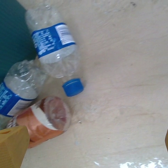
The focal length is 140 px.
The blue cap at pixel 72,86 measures 0.030 m across.
